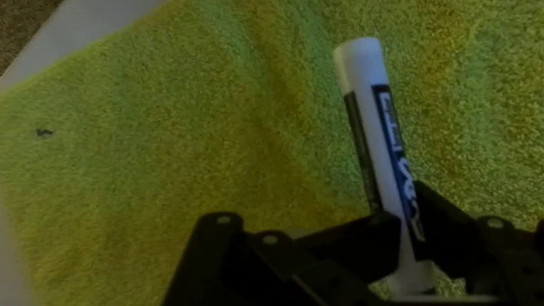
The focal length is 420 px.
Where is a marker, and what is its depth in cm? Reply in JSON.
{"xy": [358, 54], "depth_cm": 14.8}
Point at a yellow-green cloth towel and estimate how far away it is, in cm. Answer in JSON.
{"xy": [181, 123], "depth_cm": 21.2}
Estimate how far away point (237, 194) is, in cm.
20.7
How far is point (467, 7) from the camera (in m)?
0.177
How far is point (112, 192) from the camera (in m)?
0.223
